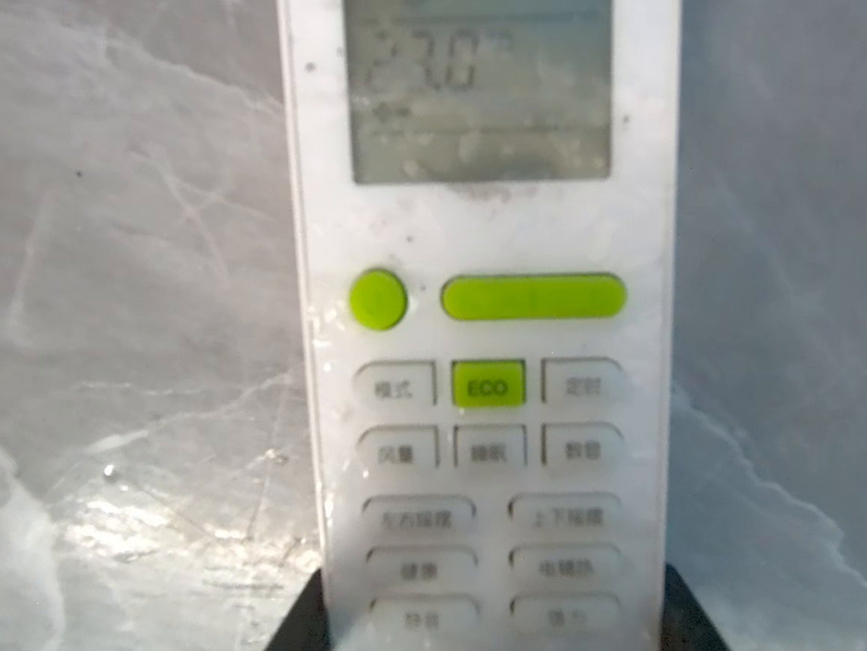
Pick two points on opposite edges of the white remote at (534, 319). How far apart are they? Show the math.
Actual size: about 5.3 cm
Endpoints: (304, 319), (671, 319)
Apparent size = 671 - 304 = 367 px
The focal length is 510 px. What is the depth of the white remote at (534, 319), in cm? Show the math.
Distance = focal length * actual size / apparent size = 510 * 5.3 / 367 = 7.4 cm
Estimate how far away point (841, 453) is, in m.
0.095
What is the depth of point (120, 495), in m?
0.096
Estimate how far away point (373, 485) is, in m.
0.076
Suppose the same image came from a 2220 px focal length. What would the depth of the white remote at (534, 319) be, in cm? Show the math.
Distance = focal length * actual size / apparent size = 2220 * 5.3 / 367 = 32.1 cm
